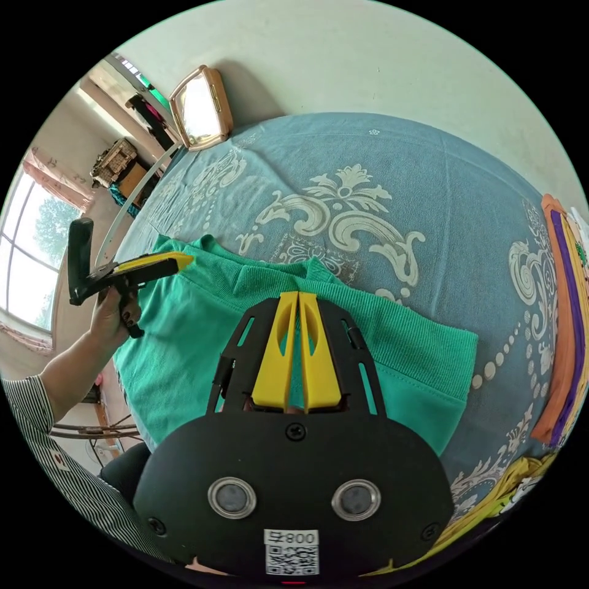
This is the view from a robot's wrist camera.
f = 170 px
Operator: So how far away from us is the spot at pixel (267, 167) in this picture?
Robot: 0.313 metres.
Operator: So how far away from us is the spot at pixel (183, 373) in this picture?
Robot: 0.223 metres.
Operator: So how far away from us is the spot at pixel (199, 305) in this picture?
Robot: 0.245 metres.
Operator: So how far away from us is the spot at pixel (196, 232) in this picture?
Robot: 0.335 metres.
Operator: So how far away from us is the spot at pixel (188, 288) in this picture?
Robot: 0.264 metres.
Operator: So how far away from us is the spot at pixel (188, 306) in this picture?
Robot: 0.254 metres.
